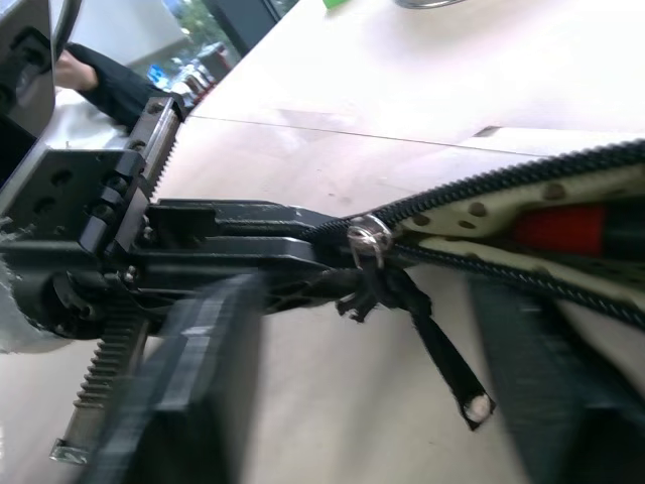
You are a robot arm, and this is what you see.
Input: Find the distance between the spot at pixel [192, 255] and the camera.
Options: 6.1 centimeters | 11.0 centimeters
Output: 11.0 centimeters
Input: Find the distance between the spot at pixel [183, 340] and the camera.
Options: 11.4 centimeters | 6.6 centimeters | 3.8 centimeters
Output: 6.6 centimeters
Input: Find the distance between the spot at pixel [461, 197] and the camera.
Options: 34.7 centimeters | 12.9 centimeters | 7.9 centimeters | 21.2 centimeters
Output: 7.9 centimeters
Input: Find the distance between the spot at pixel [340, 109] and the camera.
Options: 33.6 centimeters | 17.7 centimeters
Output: 33.6 centimeters
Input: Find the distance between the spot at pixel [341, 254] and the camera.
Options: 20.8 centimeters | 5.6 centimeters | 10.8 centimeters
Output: 10.8 centimeters
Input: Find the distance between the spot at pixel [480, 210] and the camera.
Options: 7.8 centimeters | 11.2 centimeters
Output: 7.8 centimeters
